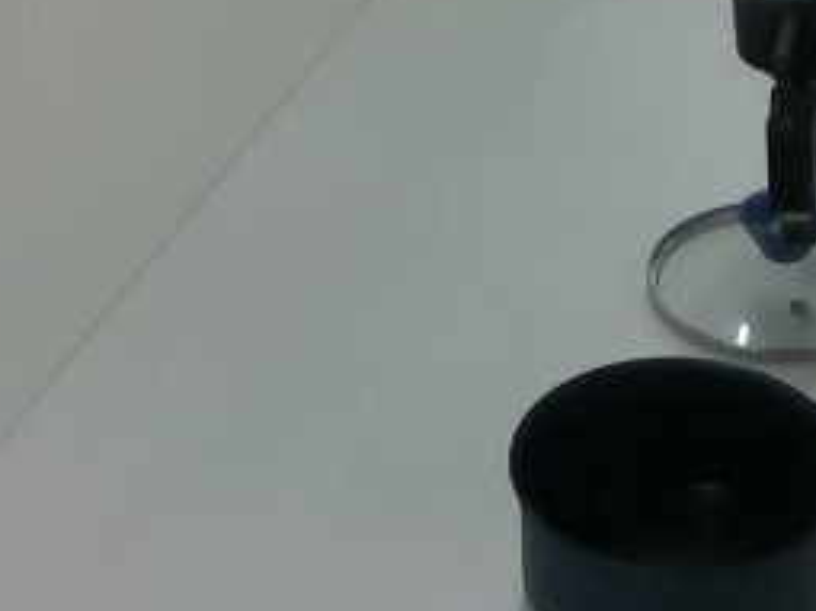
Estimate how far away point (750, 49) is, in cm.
112.8
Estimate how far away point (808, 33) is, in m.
1.10
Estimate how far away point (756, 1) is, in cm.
111.0
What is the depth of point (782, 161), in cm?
111.9
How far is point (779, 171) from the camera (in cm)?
112.3
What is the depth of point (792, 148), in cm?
111.4
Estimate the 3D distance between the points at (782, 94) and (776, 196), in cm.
5.9
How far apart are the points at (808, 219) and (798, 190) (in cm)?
2.4
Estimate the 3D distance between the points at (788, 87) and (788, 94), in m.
0.004
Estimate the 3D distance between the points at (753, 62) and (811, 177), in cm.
7.5
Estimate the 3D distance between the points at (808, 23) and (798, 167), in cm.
8.2
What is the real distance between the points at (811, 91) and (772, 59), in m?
0.03
